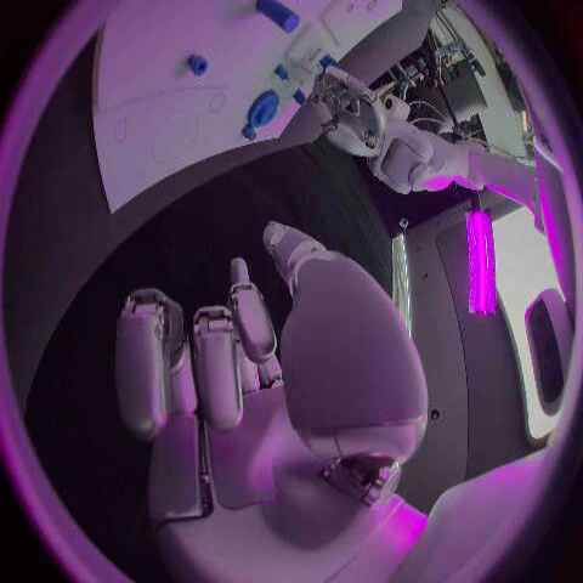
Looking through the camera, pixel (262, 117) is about 21.3 cm away.
